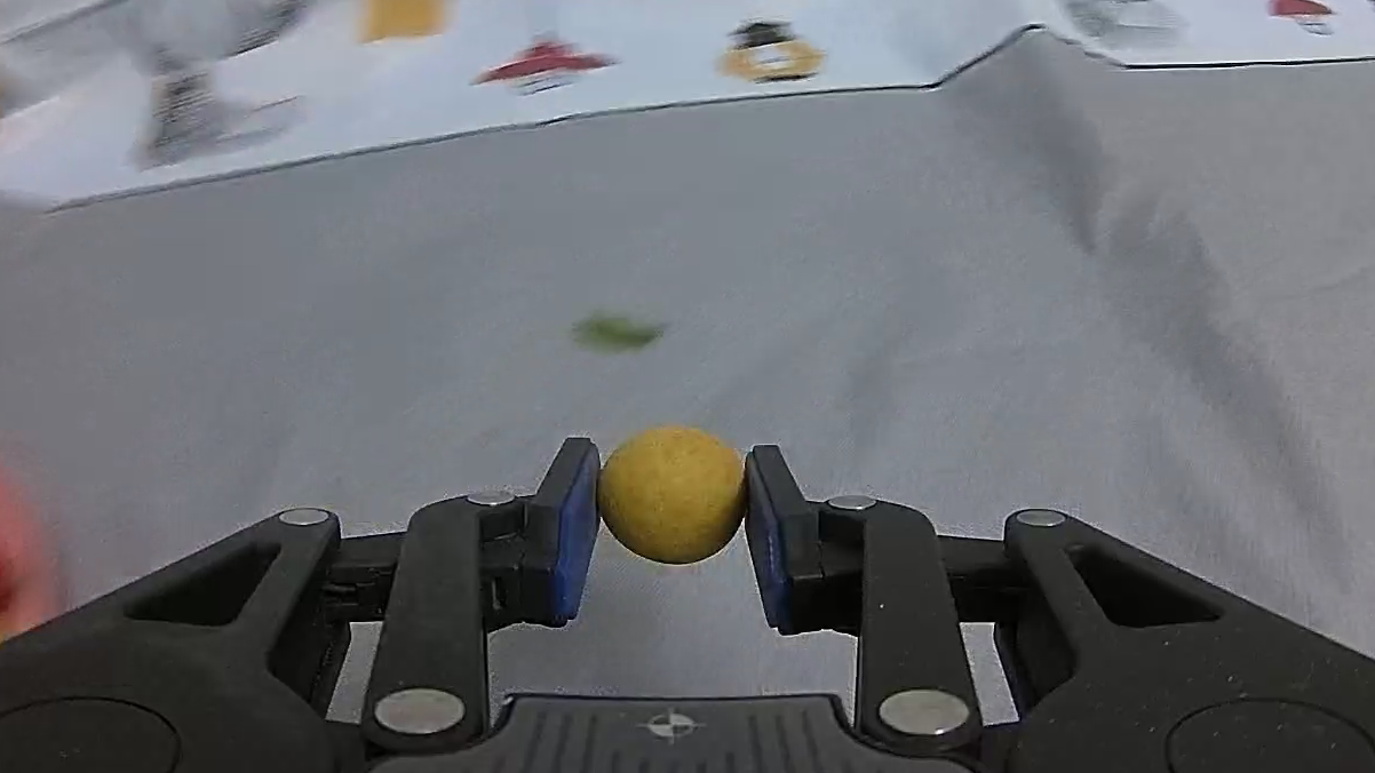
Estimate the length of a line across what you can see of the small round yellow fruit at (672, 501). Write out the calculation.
Real size ≈ 2.3 cm
Edges: (672, 425), (672, 565)
Size in pixels = 565 − 425 = 140 px
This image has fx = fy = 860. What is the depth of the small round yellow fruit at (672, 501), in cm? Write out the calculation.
Depth = focal length × real size / size in pixels = 860 × 2.3 / 140 = 14.1 cm
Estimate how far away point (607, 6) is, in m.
0.56
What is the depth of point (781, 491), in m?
0.12
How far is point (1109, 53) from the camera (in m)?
0.49
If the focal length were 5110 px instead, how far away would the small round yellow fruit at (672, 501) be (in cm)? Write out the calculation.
Depth = focal length × real size / size in pixels = 5110 × 2.3 / 140 = 84.0 cm
